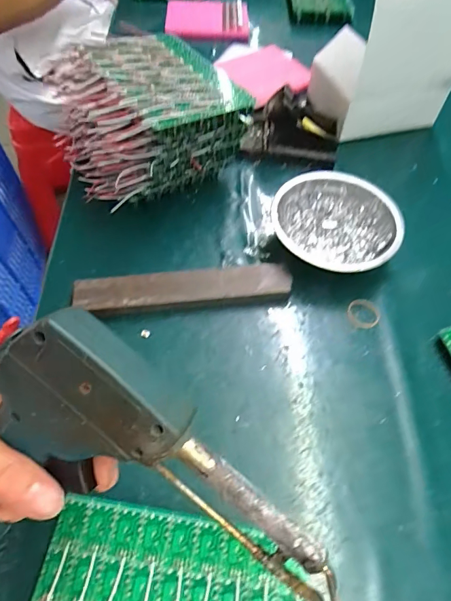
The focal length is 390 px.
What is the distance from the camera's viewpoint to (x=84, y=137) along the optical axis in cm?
39.9

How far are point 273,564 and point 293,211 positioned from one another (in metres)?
0.32

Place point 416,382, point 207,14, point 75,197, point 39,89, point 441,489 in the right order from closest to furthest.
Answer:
point 441,489, point 416,382, point 75,197, point 207,14, point 39,89

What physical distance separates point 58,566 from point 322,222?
371 mm

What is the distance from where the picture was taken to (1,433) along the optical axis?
18.6 cm

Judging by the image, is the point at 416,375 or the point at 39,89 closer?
the point at 416,375

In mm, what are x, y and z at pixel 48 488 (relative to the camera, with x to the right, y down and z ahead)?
(-81, 87, 179)

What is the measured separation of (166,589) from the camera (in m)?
0.24

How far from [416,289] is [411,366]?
3.19 inches

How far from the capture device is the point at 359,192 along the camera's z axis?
1.349 feet

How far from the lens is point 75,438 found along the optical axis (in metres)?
0.18

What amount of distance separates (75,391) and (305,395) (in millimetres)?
208

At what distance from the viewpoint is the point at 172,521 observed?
26.4cm

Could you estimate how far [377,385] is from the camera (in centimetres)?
33.4

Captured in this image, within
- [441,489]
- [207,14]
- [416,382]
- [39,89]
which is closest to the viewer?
[441,489]

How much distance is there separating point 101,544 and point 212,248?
27.1cm

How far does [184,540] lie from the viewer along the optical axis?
0.26 m

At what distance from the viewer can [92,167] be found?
0.41m

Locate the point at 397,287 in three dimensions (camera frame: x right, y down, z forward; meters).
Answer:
(0.168, -0.012, 0.379)

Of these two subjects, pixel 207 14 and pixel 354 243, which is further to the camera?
pixel 207 14

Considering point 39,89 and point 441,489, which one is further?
point 39,89

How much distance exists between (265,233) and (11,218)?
36.55 inches

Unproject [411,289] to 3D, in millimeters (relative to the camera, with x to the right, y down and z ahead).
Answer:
(181, -11, 379)
